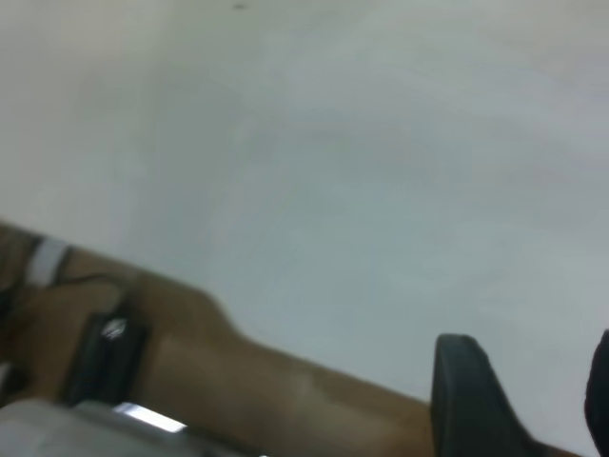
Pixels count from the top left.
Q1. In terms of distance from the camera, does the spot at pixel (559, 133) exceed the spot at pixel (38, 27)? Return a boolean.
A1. false

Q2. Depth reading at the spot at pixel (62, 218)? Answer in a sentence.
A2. It's 484mm away.

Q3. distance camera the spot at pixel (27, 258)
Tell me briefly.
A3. Roughly 477mm from the viewpoint.

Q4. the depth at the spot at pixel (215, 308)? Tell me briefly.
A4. Around 445mm.

